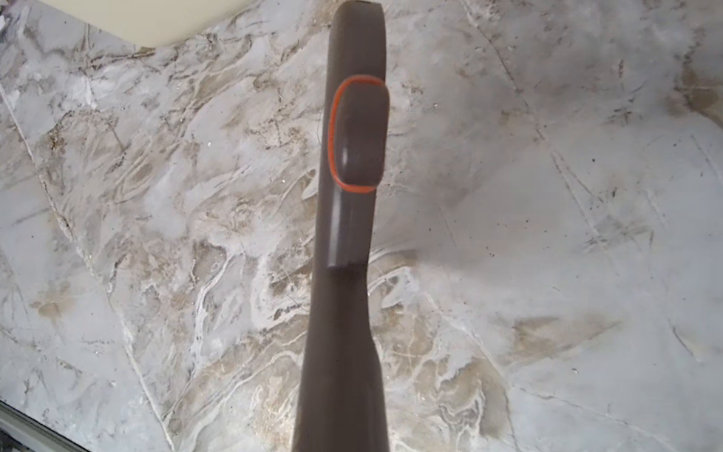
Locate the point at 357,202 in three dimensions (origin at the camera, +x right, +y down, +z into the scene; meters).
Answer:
(-0.002, -0.006, 0.146)

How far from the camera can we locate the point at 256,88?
38.4 centimetres

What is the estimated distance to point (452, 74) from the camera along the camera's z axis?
1.080 ft

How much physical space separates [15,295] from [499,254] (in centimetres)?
45.6

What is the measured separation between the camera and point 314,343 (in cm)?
12.4

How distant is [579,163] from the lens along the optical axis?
29.6 cm

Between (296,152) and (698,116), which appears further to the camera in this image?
(296,152)

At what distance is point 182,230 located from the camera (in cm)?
39.9

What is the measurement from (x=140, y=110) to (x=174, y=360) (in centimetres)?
20.2

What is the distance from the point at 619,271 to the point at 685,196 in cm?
4.9

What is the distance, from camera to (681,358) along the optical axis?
269 mm

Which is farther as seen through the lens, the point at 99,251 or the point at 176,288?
the point at 99,251

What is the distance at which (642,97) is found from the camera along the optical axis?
0.947ft

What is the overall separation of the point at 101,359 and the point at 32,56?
0.956 ft

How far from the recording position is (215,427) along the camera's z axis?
371mm

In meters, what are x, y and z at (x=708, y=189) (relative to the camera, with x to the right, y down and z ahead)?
(0.180, -0.017, 0.273)

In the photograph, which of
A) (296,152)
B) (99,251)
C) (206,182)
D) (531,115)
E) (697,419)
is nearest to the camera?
(697,419)

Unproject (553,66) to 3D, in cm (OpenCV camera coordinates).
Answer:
(11.2, -8.7, 30.7)

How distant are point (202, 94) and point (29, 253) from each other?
0.240 metres

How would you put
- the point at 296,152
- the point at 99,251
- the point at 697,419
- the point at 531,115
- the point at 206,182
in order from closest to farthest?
the point at 697,419 → the point at 531,115 → the point at 296,152 → the point at 206,182 → the point at 99,251

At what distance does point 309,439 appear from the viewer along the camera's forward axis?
0.096 metres

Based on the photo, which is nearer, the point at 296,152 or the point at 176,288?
the point at 296,152

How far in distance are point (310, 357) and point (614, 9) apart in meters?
0.277
